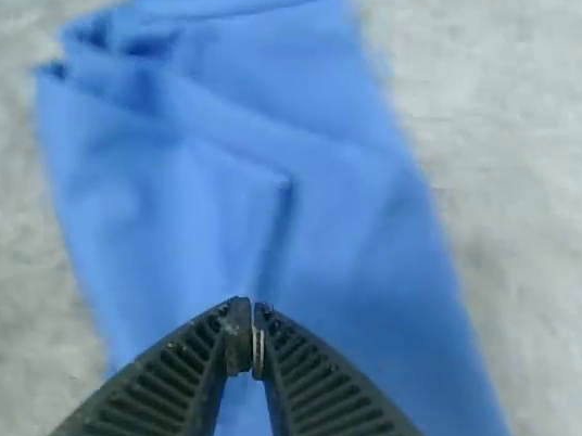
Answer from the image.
farther of the spot at pixel (216, 28) and the spot at pixel (494, 255)	spot at pixel (494, 255)
deeper object, the spot at pixel (84, 130) vs the spot at pixel (491, 116)	spot at pixel (491, 116)
the spot at pixel (445, 171) camera distance (inches)	7.6
extra depth of the spot at pixel (101, 189) over the spot at pixel (206, 321) (inches)	1.4
spatial distance the spot at pixel (206, 321) to the spot at pixel (491, 116) (inches)	5.5
distance the spot at pixel (84, 130) to the spot at pixel (445, 171) (inches)	5.2
